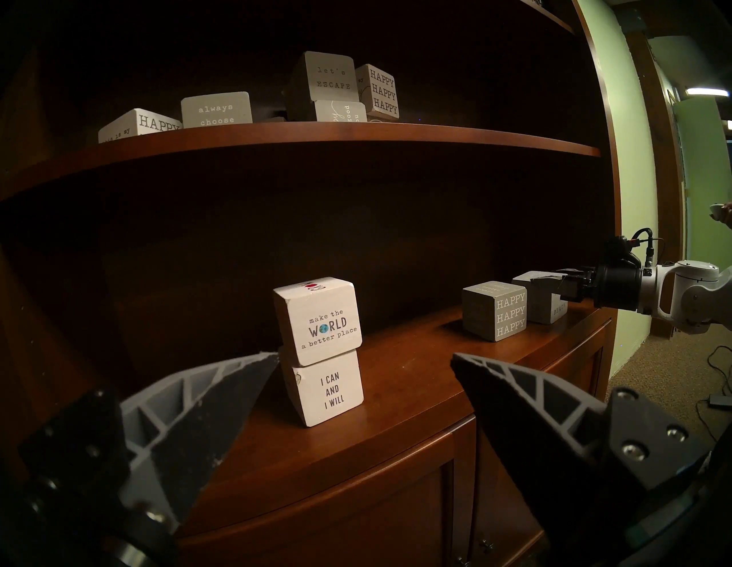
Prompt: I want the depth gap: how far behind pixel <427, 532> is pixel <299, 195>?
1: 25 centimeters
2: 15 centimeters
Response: 2

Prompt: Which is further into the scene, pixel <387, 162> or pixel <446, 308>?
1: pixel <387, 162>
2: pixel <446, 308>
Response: 2

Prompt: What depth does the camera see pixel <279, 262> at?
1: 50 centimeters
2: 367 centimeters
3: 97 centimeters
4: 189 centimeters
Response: 1

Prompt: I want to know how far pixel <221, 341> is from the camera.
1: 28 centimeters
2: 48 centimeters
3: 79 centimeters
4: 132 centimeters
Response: 2

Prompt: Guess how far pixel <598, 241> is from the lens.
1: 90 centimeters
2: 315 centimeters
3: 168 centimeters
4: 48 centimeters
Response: 4

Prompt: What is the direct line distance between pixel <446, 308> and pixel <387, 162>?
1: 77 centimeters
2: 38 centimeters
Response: 2

